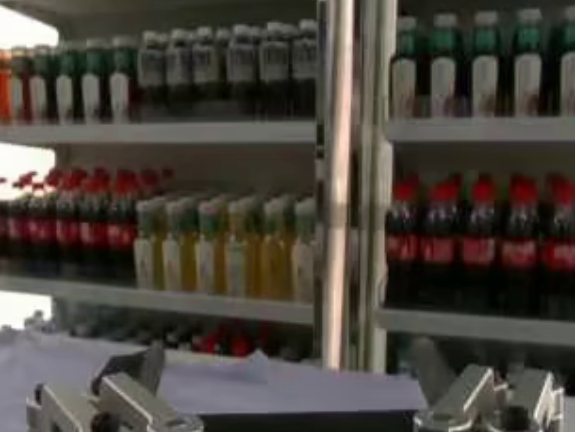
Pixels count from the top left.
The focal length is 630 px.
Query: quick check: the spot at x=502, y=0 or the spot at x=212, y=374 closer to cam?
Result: The spot at x=212, y=374.
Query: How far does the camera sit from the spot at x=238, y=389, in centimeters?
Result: 49.2 centimeters.
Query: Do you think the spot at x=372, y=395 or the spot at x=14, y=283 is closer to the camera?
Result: The spot at x=372, y=395.
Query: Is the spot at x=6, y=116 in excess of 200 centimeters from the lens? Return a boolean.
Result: False
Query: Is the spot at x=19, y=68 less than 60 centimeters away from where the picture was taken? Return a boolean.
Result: False
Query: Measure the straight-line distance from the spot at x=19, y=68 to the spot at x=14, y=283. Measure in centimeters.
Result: 32.4 centimeters.
